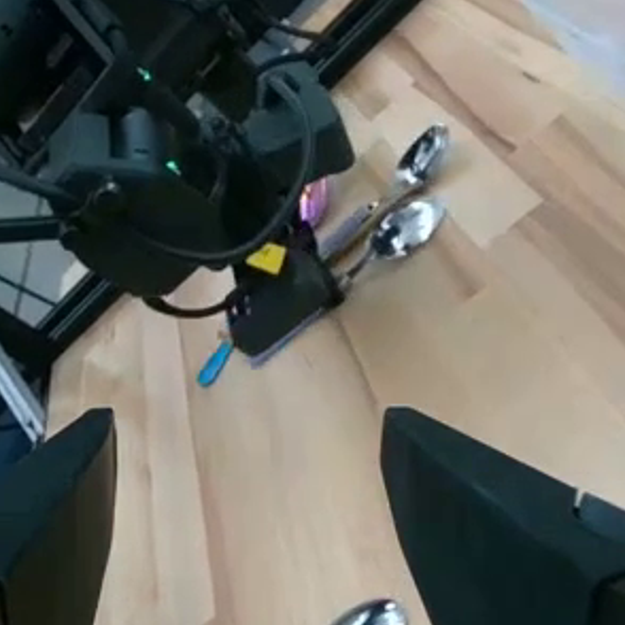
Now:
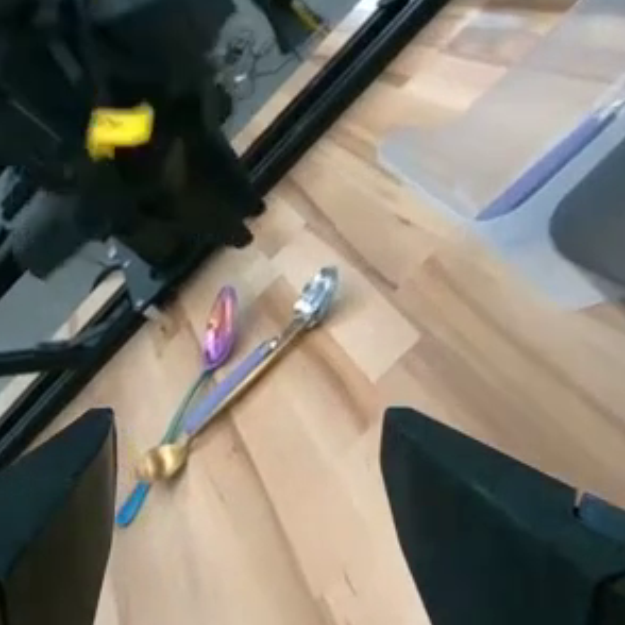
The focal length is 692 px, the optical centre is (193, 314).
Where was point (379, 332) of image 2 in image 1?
[492, 196]
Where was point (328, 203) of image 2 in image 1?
[440, 59]
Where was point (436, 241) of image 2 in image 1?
[566, 98]
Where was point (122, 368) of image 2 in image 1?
hidden
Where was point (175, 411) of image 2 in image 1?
hidden
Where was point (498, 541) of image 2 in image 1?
on the gripper
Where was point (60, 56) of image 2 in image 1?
moved
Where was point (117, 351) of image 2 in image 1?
hidden
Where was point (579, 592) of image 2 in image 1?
on the gripper
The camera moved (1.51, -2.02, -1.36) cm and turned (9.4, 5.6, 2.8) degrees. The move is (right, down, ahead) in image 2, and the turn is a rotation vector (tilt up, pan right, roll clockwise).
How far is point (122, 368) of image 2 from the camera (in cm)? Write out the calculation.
In image 1: hidden, so can't triangulate
Depth: about 68.9 cm
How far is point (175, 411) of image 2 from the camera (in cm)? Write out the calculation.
In image 1: hidden, so can't triangulate
Depth: about 56.8 cm
